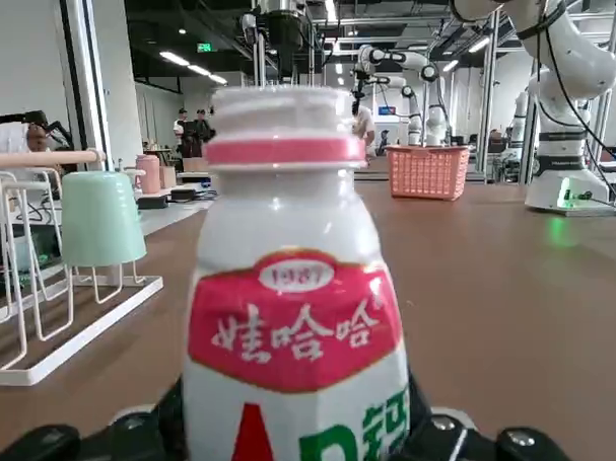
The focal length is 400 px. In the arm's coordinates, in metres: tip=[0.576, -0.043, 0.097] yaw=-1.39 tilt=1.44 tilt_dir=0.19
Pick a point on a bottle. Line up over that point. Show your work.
Bottle: at (297, 334)
Where the gripper would land: below the picture
Error right in the picture ≈ 0.006 m
Error up in the picture ≈ -0.067 m (measured in the arm's xy plane; from this camera angle, the point appears above the landing spot)
Picture right, in the arm's axes = (cos(yaw), sin(yaw)) = (cos(-1.39), sin(-1.39)) = (0.180, -0.984)
Picture up, in the arm's axes = (-sin(yaw), cos(yaw)) = (0.984, 0.180)
Move = error right · picture right + error up · picture up = 0.006 · (0.180, -0.984) + (-0.067) · (0.984, 0.180) = (-0.065, -0.018) m
Target = tip + move = (0.576, -0.043) + (-0.065, -0.018) = (0.511, -0.061) m
Length of the move = √((-0.065)² + (-0.018)²) = 0.067 m
Lined up before the move (within 0.02 m)? 0.067 ≥ 0.02, so no
